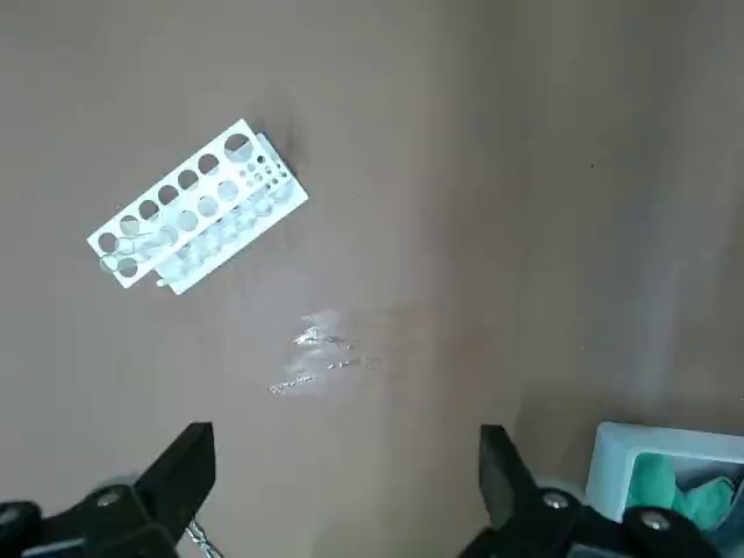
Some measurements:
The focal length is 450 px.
My fingers need to get to the white rack seen at [234, 188]. Left or right, up or down, forward or back, by how much each in inches? Answer in a sentence. Answer: Relative to the jaws and in their own frame, the white rack seen at [234, 188] is 5.8 inches left, 4.4 inches up and 13.4 inches forward.
